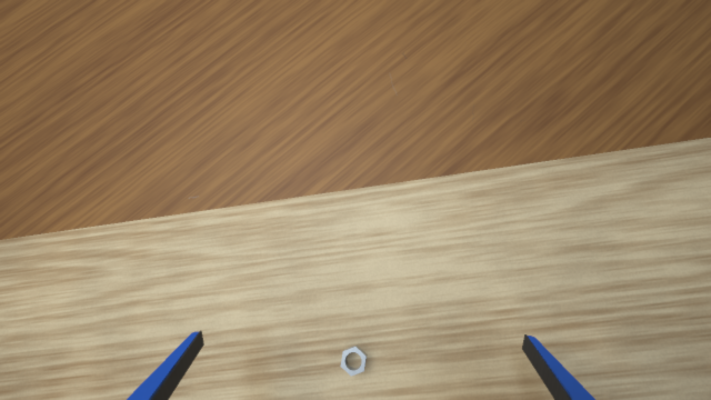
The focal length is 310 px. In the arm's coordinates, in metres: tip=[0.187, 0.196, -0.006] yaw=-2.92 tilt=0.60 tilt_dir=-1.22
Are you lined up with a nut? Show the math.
Nut: pixel (346, 363)
Where the gripper would land if lowered vertically: (367, 329)
Gap right in the image ≈ -0.008 m
Gap up in the image ≈ -0.013 m
Image right, in the arm's axes = (cos(yaw), sin(yaw)) = (cos(-2.92), sin(-2.92)) = (-0.976, -0.220)
Image up, in the arm's axes = (-sin(yaw), cos(yaw)) = (0.220, -0.976)
Move = gap right · image right + gap up · image up = -0.008 · (-0.976, -0.220) + (-0.013) · (0.220, -0.976) = (0.005, 0.014) m
New position = tip + move = (0.187, 0.196) + (0.005, 0.014) = (0.192, 0.210) m
Length of the move = √(0.005² + 0.014²) = 0.015 m
Lined up (within 0.02 m)? 0.015 < 0.02, so yes
